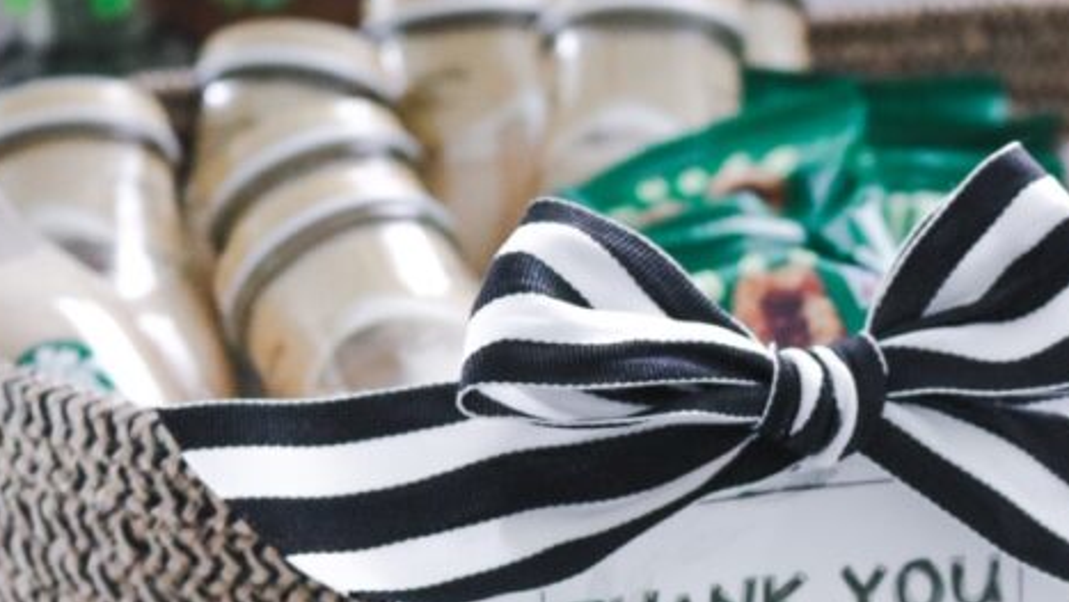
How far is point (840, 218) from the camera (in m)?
0.67
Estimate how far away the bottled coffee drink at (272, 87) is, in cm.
74.7
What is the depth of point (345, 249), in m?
0.63
